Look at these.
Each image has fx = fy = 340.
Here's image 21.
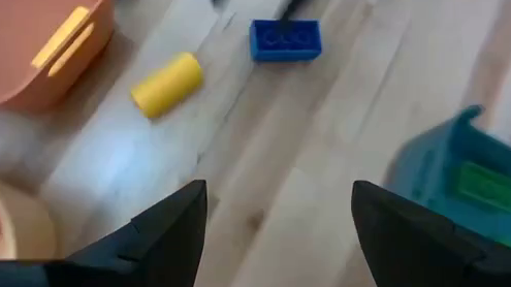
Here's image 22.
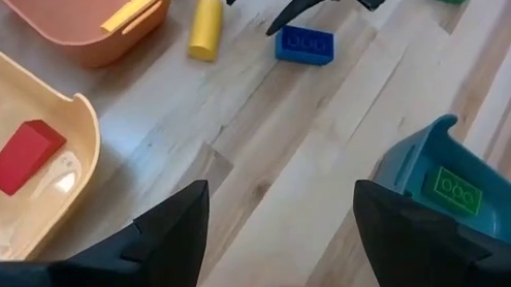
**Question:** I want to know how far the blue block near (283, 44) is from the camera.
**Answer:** Around 37.0 cm

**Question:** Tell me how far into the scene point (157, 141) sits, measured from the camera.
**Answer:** Around 32.7 cm

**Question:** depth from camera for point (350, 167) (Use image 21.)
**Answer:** Around 32.6 cm

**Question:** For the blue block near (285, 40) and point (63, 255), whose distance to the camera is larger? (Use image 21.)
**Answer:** The blue block near (285, 40)

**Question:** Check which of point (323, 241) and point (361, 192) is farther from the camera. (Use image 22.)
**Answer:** Point (323, 241)

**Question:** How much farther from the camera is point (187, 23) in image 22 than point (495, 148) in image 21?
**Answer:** 4.7 cm

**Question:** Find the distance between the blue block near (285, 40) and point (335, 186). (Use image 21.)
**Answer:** Around 14.5 cm

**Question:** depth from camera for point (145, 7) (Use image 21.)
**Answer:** Around 30.4 cm

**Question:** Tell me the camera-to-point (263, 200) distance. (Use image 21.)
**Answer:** Around 30.1 cm

